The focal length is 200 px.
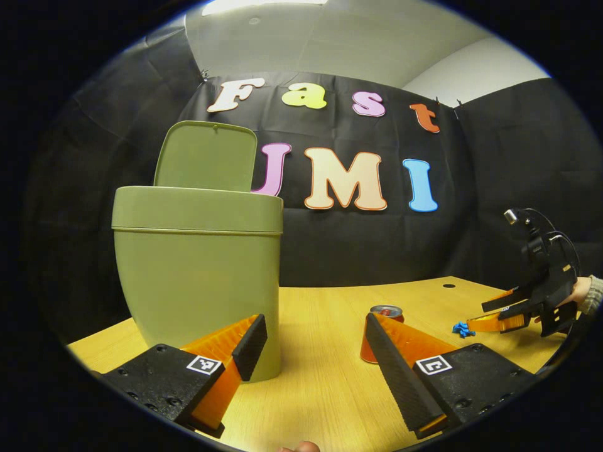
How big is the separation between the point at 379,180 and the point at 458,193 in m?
0.42

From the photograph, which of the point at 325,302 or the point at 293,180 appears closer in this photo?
the point at 325,302

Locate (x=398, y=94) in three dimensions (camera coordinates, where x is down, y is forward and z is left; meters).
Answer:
(-0.877, 0.807, -0.537)

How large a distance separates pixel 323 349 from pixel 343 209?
1.872 feet

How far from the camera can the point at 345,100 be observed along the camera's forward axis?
802 millimetres

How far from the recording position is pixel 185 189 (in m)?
0.15

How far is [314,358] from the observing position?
0.856 feet

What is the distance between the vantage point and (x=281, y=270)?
28.64 inches

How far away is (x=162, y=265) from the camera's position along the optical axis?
14.1cm

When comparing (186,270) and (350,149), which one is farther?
(350,149)

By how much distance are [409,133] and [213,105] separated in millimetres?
996

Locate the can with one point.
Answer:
(381, 309)

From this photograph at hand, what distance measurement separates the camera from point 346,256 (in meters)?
0.74

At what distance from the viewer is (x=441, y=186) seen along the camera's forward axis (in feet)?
2.46

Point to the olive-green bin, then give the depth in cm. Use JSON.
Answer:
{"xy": [198, 276], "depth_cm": 15.6}

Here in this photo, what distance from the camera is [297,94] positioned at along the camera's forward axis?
79.1 centimetres

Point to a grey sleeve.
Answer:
(593, 292)

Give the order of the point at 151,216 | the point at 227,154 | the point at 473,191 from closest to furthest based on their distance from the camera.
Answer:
the point at 151,216
the point at 227,154
the point at 473,191

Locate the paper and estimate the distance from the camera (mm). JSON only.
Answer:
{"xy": [461, 328], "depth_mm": 248}

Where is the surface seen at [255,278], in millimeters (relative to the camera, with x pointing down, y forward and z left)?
(56, 179, 44)

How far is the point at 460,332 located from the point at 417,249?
532mm
